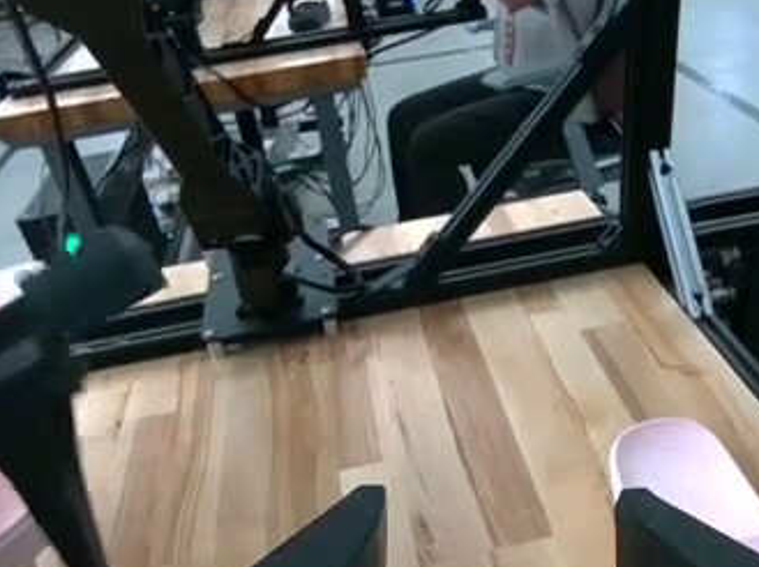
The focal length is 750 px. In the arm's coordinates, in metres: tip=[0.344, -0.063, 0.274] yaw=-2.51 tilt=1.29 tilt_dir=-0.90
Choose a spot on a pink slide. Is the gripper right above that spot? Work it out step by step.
Pink slide: pixel (672, 459)
Going straight down, the gripper lands: below the picture
Error right in the picture ≈ 0.105 m
Error up in the picture ≈ 0.291 m
Picture right, in the arm's axes = (cos(yaw), sin(yaw)) = (cos(-2.51), sin(-2.51)) = (-0.807, -0.590)
Picture up, in the arm's axes = (-sin(yaw), cos(yaw)) = (0.590, -0.807)
Move = error right × picture right + error up × picture up = 0.105 × (-0.807, -0.590) + 0.291 × (0.590, -0.807) = (0.087, -0.297) m
New position = tip + move = (0.344, -0.063) + (0.087, -0.297) = (0.431, -0.360) m
Distance to move = √(0.087² + (-0.297)²) = 0.309 m
Lined up (within 0.02 m)? 0.309 ≥ 0.02, so no
